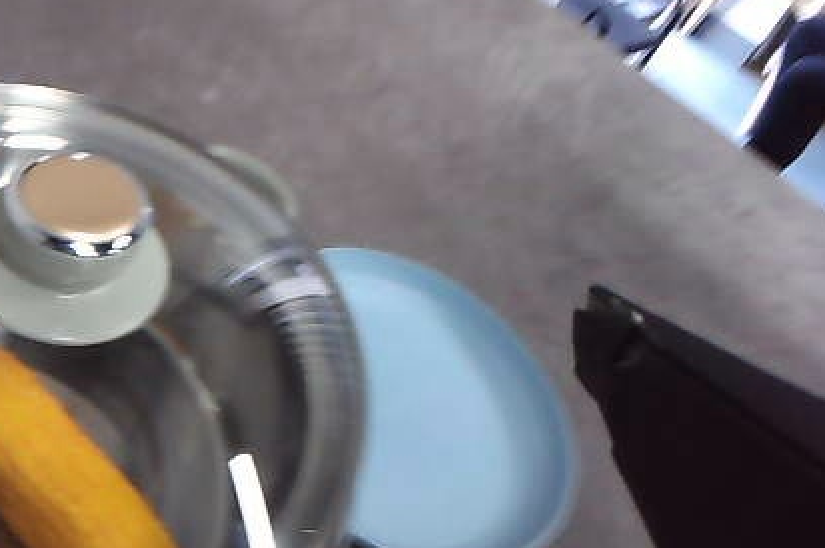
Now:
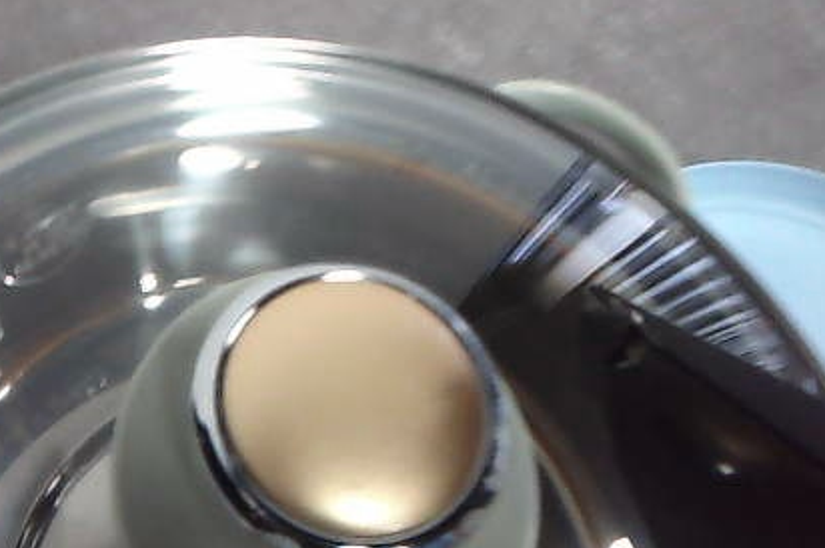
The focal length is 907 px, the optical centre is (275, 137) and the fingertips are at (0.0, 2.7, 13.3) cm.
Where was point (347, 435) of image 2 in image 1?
[80, 212]
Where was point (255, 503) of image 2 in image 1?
[34, 231]
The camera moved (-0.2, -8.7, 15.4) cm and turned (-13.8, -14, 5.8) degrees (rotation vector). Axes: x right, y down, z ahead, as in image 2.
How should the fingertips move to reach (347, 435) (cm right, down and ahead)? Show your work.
In image 1: (80, 212)
Lens distortion: small
Without the rotation = (80, 212) rotated by (13.8, 14, -5.8) degrees = (302, 0)
Disparity in y = 0 − 435 = -435 px
Pixels from centre = 0 − 137 = -137 px
Depth = (focal length × move down − pixels from centre × move ahead) / disparity = (907 × (-8.7) − (-137) × 15.4) / (-435) = (-7890.9 − (-2109.8)) / (-435) = -5781.1 / (-435) = 13.3 cm
Right of the camera = (x − centre x) × depth / focal length = (347 − 275) × 13.3 / 907 = 1.1 cm
Down from the camera = (y − centre y) × depth / focal length = (435 − 137) × 13.3 / 907 = 4.4 cm
Offset = (right, down, depth) − fingertips = (1.1, 4.4, 13.3) − (0.0, 2.7, 13.3) = (1.1, 1.7, 0.0) cm
Between the fingers? maybe
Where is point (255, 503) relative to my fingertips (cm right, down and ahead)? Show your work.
In image 1: (34, 231)
Lens distortion: small
Without the rotation = (34, 231) rotated by (13.8, 14, -5.8) degrees = (261, 23)
Disparity in y = 23 − 503 = -480 px
Pixels from centre = 23 − 137 = -114 px
Depth = (focal length × move down − pixels from centre × move ahead) / disparity = (907 × (-8.7) − (-114) × 15.4) / (-480) = (-7890.9 − (-1755.6)) / (-480) = -6135.3 / (-480) = 12.8 cm
Right of the camera = (x − centre x) × depth / focal length = (255 − 275) × 12.8 / 907 = -0.3 cm
Down from the camera = (y − centre y) × depth / focal length = (503 − 137) × 12.8 / 907 = 5.2 cm
Offset = (right, down, depth) − fingertips = (-0.3, 5.2, 12.8) − (0.0, 2.7, 13.3) = (-0.3, 2.5, -0.5) cm
Between the fingers? no
